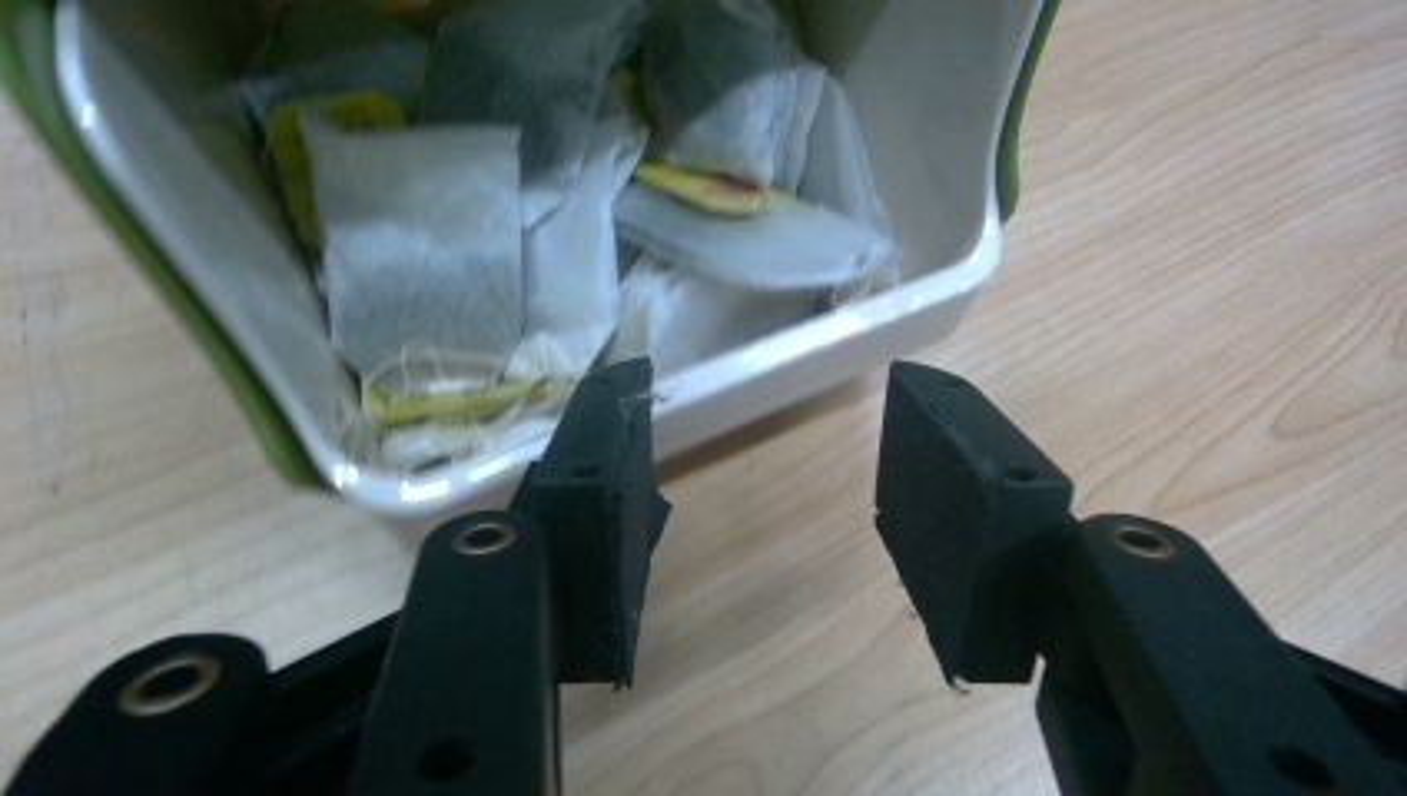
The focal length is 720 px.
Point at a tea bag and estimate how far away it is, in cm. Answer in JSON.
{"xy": [413, 187], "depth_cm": 14.2}
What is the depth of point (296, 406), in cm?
10.4
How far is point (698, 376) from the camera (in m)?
0.126
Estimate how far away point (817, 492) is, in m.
0.184
